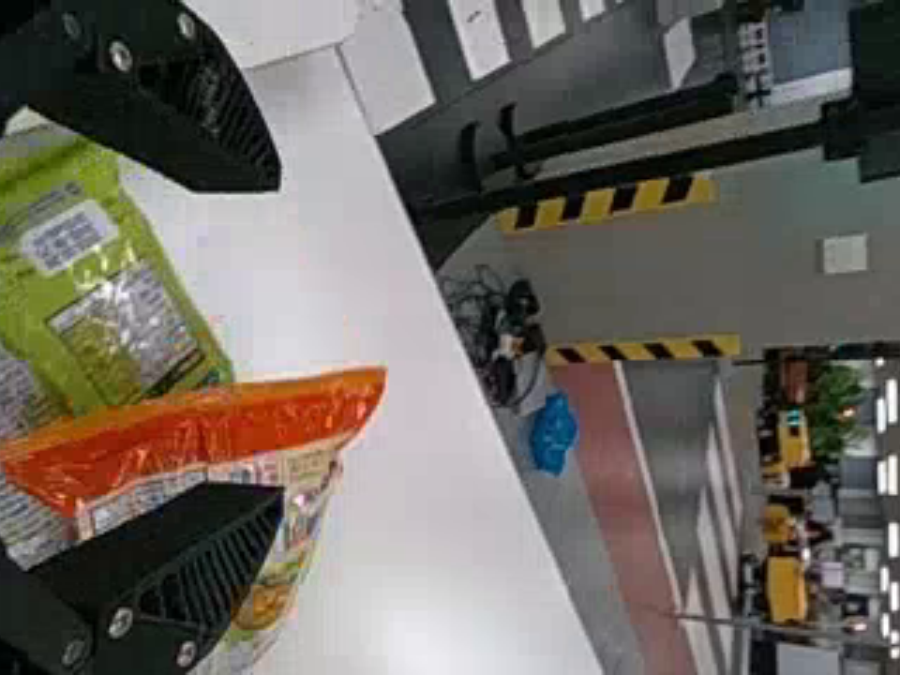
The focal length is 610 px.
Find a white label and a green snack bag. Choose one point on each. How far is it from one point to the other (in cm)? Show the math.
White label: pixel (57, 243), depth: about 27.2 cm
Green snack bag: pixel (97, 319), depth: about 28.5 cm
Offset across the image: about 3.5 cm
Depth offset = 28.5 - 27.2 = 1.3 cm
Straight-line distance = sqrt(offset across the image^2 + depth offset^2) = sqrt(3.5^2 + 1.3^2) = 3.7 cm
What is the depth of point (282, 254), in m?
0.438
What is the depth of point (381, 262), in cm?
53.8
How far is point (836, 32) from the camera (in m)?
11.719
